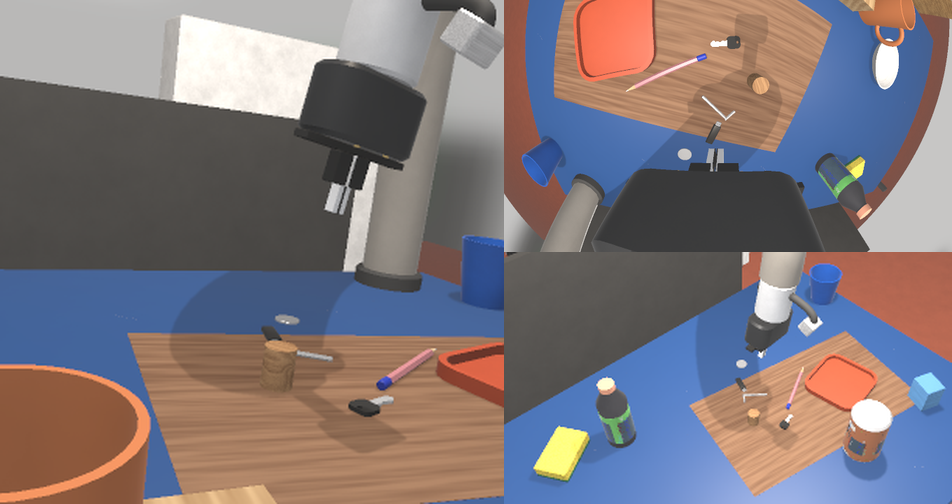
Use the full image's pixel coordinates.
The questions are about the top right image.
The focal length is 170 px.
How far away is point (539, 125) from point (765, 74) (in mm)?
473

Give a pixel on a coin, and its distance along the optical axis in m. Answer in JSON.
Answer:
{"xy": [684, 154], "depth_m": 0.282}

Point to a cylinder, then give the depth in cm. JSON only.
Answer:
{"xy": [758, 83], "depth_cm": 21.5}

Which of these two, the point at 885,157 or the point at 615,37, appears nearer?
the point at 615,37

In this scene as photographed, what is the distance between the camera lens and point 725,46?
0.214 m

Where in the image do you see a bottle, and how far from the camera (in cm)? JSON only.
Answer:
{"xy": [843, 184], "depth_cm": 26.5}

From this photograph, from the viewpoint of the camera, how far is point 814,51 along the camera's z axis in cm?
23.2

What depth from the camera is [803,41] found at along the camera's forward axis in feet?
0.729

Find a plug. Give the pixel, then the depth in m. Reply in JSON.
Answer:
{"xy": [713, 132], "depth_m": 0.266}

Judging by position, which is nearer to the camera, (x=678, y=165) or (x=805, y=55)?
(x=805, y=55)

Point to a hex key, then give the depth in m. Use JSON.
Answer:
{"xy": [717, 110], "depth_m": 0.252}

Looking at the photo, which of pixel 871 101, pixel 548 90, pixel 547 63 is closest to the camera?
pixel 547 63

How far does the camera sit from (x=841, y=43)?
0.751 ft

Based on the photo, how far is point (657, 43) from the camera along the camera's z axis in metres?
0.197

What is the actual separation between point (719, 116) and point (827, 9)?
25.7 cm

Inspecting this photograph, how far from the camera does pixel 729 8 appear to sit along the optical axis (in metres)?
0.190

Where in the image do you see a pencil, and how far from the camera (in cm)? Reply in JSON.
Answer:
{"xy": [669, 71], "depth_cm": 21.1}

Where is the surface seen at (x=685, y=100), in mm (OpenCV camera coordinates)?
(-62, -36, 242)

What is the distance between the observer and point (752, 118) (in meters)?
0.271

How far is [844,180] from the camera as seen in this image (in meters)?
0.268

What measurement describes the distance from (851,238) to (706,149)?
2.705ft

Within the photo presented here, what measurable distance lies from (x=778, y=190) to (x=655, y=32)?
9.04 inches

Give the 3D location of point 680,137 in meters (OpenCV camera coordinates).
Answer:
(-0.077, 0.019, 0.269)
